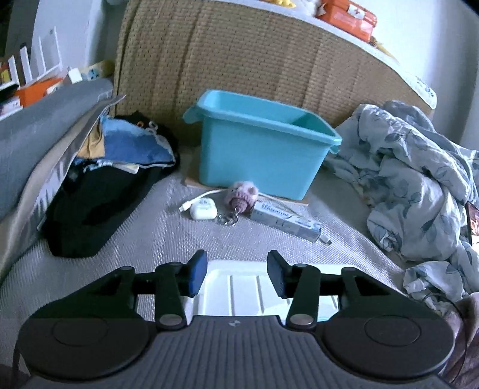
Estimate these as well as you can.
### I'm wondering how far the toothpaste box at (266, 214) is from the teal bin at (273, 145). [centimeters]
Straight line: 11.5 cm.

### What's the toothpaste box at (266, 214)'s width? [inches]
It measures about 1.3 in.

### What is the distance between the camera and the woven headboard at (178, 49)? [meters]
Close to 0.457 m.

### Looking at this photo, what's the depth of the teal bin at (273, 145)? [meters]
Depth: 0.365 m.

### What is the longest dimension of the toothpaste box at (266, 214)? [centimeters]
Best guess, 12.1 cm.

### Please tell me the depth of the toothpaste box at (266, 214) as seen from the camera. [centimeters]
Around 36.1 cm.

